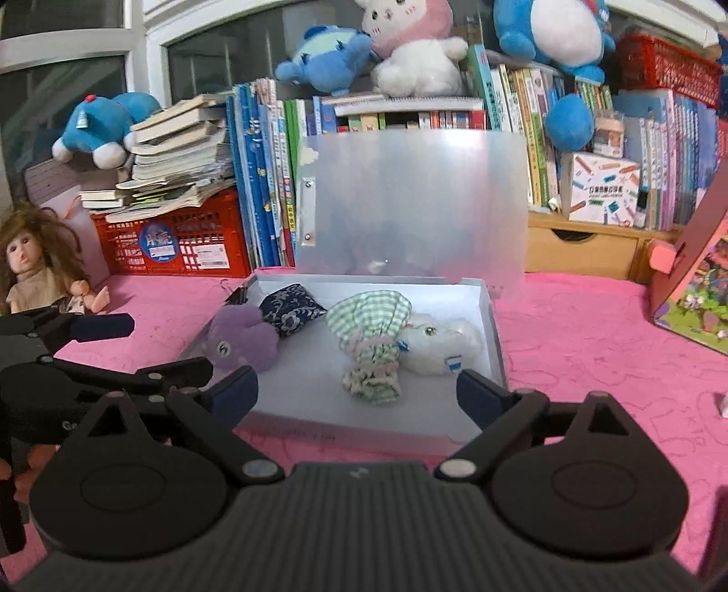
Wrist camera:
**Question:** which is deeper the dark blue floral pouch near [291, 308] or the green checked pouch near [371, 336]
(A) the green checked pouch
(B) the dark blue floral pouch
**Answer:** (B)

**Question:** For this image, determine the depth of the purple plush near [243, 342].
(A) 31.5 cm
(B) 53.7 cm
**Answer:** (A)

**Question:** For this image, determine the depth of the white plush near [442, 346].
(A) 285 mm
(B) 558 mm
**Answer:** (A)

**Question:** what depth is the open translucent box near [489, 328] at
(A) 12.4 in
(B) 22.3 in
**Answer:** (A)

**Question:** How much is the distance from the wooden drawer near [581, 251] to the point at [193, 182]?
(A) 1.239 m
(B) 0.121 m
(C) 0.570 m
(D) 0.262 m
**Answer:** (C)

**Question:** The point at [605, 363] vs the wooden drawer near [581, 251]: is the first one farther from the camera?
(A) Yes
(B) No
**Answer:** (B)

